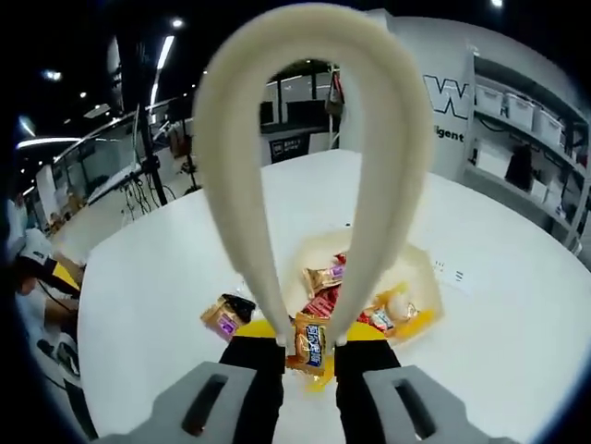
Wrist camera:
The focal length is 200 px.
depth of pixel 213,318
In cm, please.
19.3 centimeters
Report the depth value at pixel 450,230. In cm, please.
34.7 centimeters
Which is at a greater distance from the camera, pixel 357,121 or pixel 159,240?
Pixel 357,121
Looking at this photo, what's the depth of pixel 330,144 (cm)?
240.4 centimeters
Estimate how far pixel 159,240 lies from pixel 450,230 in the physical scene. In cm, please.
65.0 centimeters
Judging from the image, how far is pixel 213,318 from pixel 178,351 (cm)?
6.8 centimeters
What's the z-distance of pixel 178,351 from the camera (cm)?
16.2 centimeters
